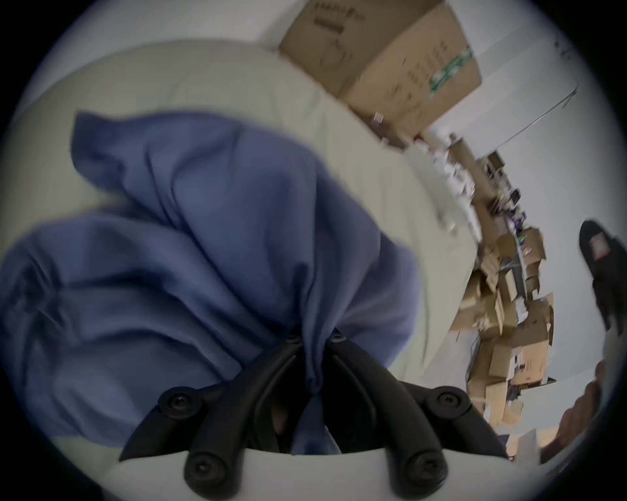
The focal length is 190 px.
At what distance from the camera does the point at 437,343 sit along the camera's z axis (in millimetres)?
220

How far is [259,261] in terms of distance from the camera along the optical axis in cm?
11.2

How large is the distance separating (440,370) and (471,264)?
1.09 metres

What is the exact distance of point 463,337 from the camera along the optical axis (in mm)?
1271

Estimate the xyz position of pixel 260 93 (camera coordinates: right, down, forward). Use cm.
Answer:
(-9.3, -27.6, 23.7)

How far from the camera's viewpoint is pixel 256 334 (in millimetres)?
108

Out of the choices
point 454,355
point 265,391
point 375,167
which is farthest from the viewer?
point 454,355

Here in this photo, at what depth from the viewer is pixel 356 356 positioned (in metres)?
0.07

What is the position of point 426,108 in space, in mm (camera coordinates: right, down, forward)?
(434, -551, 487)

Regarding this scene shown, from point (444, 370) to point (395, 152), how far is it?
1.56 m

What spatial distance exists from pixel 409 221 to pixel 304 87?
396 millimetres

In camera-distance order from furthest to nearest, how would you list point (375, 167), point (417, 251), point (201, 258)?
point (375, 167) > point (417, 251) > point (201, 258)

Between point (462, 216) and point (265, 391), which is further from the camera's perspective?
point (462, 216)

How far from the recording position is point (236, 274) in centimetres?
11.0

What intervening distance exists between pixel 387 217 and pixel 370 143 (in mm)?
207

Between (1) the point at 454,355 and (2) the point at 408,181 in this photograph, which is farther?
(1) the point at 454,355

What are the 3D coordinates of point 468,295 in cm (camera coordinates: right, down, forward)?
(90.9, 25.7, 82.4)

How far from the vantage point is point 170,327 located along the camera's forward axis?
86 mm

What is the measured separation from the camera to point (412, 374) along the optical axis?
0.17 meters

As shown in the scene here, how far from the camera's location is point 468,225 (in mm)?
379

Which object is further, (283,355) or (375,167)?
(375,167)

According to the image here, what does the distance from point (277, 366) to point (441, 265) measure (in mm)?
355

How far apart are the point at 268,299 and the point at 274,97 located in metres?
0.34
